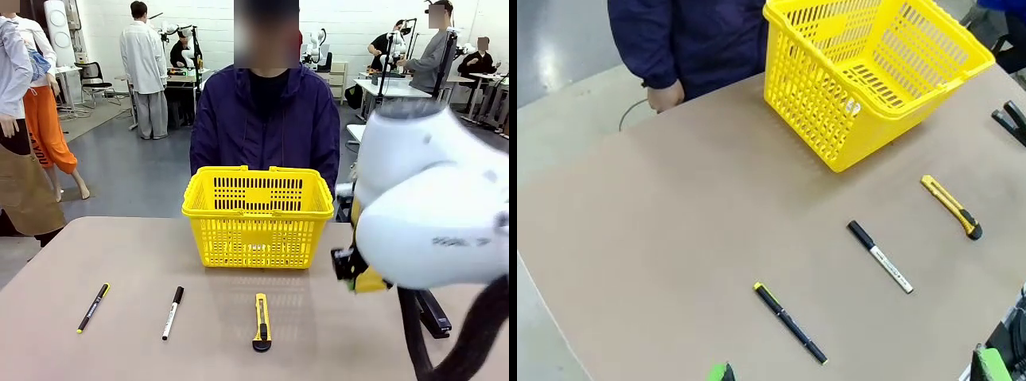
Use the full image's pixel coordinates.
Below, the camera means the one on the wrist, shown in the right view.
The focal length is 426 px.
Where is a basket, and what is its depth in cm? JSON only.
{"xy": [874, 55], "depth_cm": 81.7}
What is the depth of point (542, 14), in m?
1.758
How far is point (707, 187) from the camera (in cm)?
58.4
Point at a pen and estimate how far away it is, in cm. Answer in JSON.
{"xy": [790, 323], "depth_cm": 52.9}
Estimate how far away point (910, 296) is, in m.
0.616
